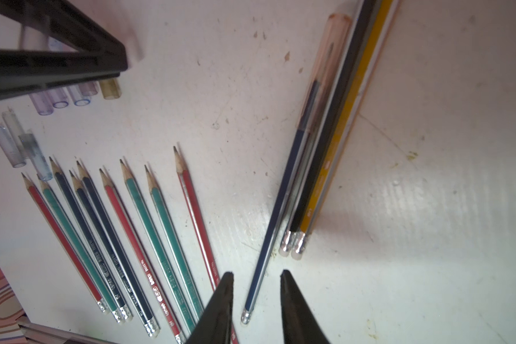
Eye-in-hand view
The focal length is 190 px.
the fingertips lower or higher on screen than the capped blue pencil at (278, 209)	lower
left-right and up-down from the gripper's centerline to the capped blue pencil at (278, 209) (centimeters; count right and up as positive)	(1.1, 1.5)
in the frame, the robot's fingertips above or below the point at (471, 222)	below
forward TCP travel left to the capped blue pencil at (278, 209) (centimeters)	3.5
